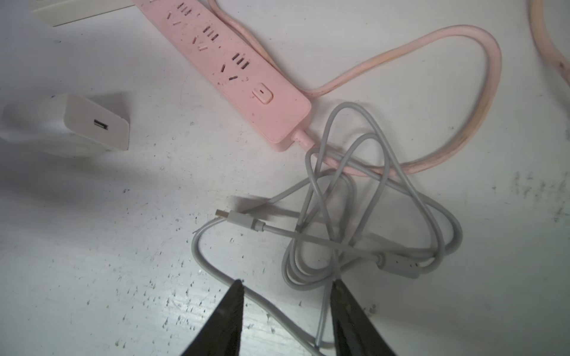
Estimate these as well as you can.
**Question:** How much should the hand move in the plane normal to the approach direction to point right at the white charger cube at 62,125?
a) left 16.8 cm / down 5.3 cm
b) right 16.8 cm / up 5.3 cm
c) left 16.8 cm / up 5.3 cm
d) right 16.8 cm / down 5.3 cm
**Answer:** c

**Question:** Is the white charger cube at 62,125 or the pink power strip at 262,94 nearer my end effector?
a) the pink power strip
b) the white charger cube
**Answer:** a

